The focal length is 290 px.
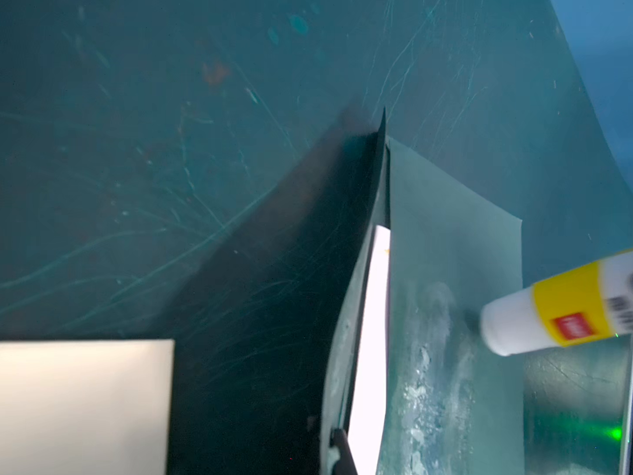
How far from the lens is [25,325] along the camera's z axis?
0.066 meters

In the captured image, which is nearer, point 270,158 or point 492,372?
point 270,158

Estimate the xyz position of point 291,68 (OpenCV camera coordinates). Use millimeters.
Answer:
(-9, -58, 116)

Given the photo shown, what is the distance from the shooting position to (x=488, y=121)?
0.191 meters

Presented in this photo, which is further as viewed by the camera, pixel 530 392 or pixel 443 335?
pixel 530 392

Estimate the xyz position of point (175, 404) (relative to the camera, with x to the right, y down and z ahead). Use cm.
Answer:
(-3.7, 4.1, 7.6)

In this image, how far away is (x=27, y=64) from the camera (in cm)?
7.6

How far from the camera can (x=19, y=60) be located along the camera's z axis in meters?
0.076

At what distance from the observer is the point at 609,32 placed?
289mm

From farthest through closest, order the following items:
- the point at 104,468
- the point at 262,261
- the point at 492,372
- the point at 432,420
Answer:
the point at 492,372, the point at 432,420, the point at 262,261, the point at 104,468

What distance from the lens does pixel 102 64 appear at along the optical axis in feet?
0.277

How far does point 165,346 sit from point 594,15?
0.432 metres

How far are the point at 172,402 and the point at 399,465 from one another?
8.8cm

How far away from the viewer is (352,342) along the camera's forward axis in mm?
109

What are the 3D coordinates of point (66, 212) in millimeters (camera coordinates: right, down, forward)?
(-59, -5, 74)

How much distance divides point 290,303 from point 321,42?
0.100 m

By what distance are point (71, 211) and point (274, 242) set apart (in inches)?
2.04

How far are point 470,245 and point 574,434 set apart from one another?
0.162m

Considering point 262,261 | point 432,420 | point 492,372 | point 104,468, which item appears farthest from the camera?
point 492,372

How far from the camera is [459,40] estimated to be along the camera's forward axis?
0.187 meters

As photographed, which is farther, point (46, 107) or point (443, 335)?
point (443, 335)

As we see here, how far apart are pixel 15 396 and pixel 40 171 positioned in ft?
0.153

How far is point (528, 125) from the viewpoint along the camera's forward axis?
22.3 cm
